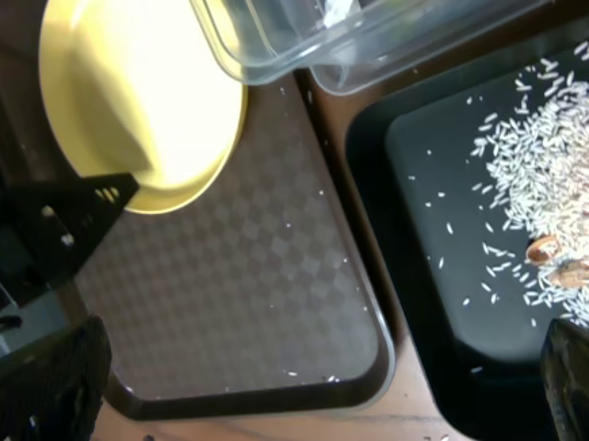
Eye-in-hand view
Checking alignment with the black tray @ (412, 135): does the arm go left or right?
That's right.

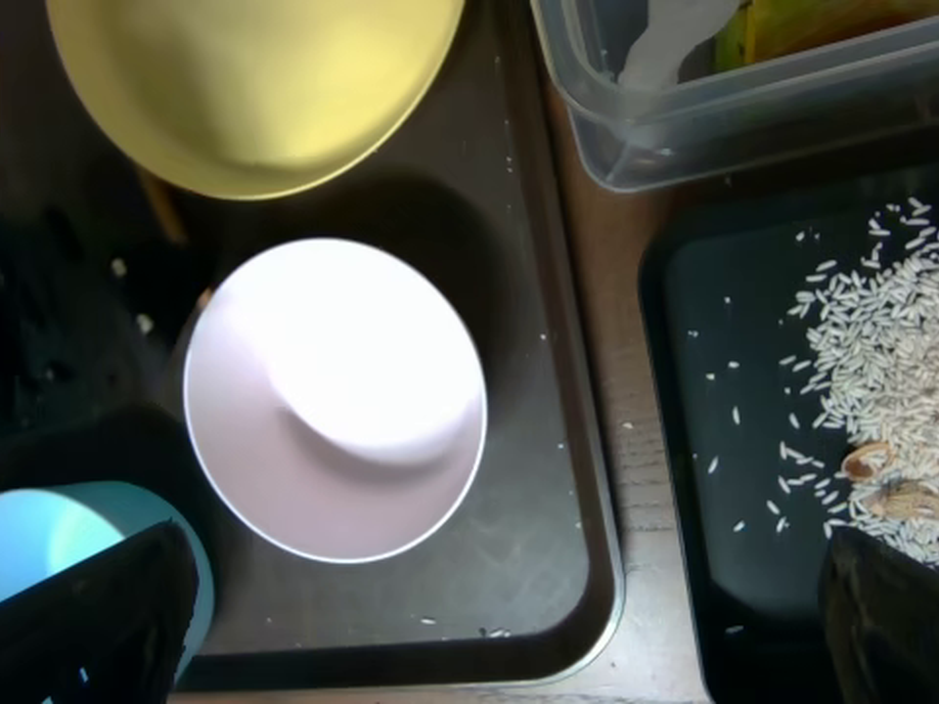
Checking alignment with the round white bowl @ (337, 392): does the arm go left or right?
That's left.

